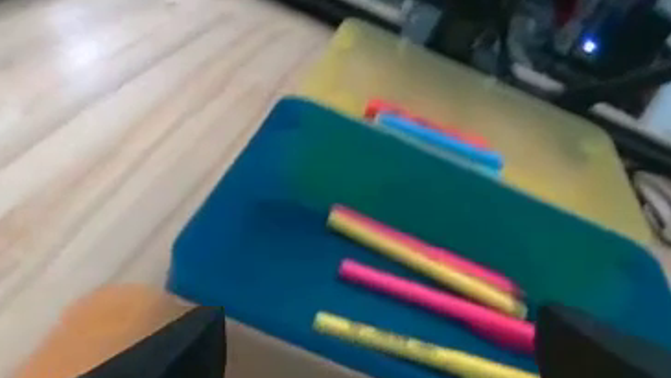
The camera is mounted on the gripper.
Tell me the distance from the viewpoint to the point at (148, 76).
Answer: 442mm.
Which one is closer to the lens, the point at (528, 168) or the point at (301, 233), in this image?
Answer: The point at (301, 233).
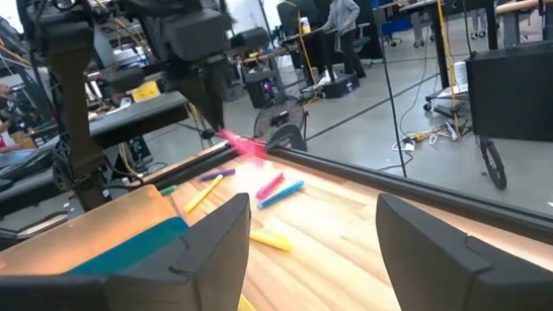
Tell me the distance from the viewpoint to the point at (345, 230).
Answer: 413mm.
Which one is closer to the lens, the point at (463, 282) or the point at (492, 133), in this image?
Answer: The point at (463, 282).
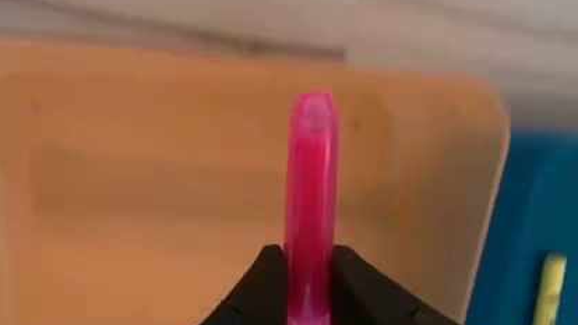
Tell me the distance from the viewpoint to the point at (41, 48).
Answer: 172mm.
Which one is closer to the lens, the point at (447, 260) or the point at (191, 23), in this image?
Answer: The point at (191, 23).
